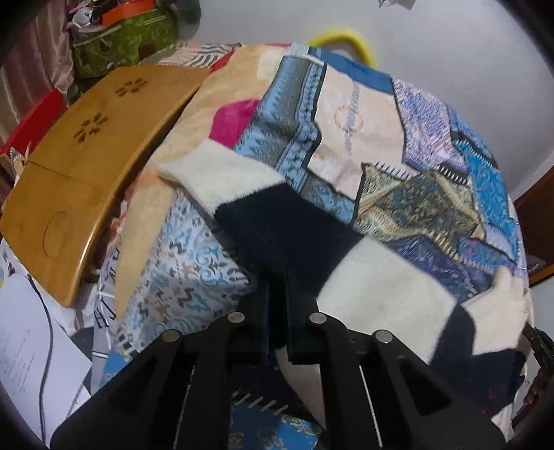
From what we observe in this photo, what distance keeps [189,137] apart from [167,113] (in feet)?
0.349

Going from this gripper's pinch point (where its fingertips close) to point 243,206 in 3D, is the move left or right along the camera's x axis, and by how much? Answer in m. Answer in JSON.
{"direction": "left", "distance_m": 0.025}

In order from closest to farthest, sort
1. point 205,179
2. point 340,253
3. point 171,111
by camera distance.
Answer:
point 340,253 → point 205,179 → point 171,111

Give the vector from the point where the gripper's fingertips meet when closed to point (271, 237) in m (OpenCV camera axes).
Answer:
(-0.004, -0.025, 0.011)

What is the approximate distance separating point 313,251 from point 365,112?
12.02 inches

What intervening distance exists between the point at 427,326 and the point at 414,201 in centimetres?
19.7

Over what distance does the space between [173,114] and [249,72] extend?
149 millimetres

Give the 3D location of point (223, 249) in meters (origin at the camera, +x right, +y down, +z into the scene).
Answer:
(-0.040, 0.019, 0.155)

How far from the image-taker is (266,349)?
0.065m

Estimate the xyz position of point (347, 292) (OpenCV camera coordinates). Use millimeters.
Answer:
(44, 43, 124)

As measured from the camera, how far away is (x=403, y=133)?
1.020 feet

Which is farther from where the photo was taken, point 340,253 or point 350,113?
point 350,113

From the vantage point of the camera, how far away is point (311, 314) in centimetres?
7.8

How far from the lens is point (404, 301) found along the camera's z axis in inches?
4.41

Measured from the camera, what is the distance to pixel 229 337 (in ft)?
0.221

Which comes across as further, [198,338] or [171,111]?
[171,111]

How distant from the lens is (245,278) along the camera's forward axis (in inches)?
5.96

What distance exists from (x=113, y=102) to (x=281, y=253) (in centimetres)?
44.5

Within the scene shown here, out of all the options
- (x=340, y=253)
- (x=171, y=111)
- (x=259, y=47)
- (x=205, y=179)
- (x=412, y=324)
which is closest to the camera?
(x=412, y=324)

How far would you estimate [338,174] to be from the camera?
0.873ft

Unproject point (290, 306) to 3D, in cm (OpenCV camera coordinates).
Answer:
(0.5, 3.5, 8.5)

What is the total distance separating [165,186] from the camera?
0.196 m

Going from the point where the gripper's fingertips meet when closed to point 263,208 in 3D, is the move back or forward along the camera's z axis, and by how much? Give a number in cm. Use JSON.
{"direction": "forward", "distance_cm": 2.7}

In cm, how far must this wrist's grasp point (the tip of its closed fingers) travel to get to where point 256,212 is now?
5.1

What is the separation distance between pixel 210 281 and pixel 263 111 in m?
0.206

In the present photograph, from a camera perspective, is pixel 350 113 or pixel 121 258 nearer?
pixel 121 258

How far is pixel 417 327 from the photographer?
0.321 ft
